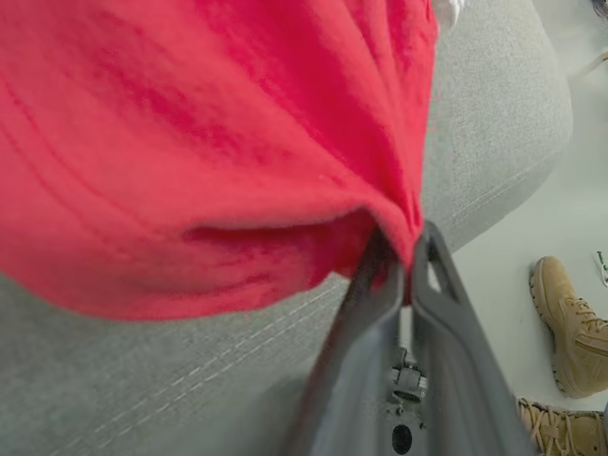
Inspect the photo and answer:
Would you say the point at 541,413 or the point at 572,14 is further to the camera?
the point at 572,14

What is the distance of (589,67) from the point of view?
1637 millimetres

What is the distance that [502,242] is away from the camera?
0.844 meters

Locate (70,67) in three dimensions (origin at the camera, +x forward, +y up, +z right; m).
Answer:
(0.122, 0.040, -0.057)

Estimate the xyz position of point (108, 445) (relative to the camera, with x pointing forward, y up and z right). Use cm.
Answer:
(16.0, -7.0, -6.2)

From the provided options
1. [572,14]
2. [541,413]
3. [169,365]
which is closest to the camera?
[169,365]

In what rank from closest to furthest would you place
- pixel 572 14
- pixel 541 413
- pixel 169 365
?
pixel 169 365 < pixel 541 413 < pixel 572 14

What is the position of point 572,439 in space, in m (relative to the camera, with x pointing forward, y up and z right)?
(0.535, -0.274, 0.340)

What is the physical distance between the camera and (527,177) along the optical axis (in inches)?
15.08

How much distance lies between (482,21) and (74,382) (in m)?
0.355

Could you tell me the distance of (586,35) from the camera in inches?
69.77

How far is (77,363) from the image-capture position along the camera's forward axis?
0.144 metres

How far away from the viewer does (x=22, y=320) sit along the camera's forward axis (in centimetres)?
13.7

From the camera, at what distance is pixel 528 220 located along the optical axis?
933mm

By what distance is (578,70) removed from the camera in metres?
1.567

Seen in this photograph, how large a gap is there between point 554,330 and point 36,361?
875 millimetres

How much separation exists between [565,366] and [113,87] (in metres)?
0.891

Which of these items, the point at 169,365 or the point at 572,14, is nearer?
the point at 169,365

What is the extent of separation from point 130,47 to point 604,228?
4.460ft

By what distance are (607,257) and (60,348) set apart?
4.250ft

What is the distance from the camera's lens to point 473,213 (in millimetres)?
320
